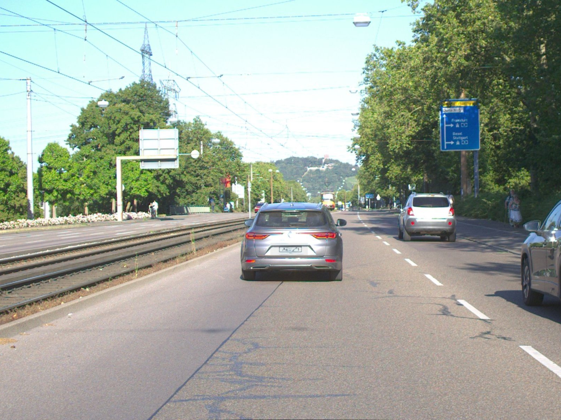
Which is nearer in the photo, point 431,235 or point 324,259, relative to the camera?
point 324,259

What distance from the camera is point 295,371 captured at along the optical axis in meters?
10.6

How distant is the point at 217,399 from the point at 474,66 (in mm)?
45767

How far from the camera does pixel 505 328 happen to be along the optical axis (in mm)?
14572

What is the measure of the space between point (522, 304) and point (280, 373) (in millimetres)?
8363

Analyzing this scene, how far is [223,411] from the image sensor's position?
338 inches

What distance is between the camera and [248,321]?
590 inches

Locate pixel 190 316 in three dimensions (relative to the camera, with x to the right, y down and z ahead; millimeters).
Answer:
(-1150, 1367, 15447)

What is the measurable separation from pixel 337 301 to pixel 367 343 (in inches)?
216

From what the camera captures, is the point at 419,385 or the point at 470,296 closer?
the point at 419,385

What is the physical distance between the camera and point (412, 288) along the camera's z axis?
69.2ft

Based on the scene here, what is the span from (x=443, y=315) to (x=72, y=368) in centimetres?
678

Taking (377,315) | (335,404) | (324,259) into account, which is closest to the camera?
(335,404)

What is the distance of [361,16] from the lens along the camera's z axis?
151ft

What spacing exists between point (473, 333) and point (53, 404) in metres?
6.50

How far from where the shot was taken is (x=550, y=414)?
8682mm

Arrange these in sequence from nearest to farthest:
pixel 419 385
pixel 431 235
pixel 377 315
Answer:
1. pixel 419 385
2. pixel 377 315
3. pixel 431 235

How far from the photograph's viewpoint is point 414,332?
45.8 ft

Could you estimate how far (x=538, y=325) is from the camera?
49.3ft

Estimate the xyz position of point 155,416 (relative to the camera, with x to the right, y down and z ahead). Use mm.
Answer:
(-854, 1407, 8244)

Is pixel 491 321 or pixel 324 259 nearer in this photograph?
pixel 491 321

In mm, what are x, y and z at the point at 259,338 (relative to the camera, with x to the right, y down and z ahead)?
(-235, 1408, 13261)

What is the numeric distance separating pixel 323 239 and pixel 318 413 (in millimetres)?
12045
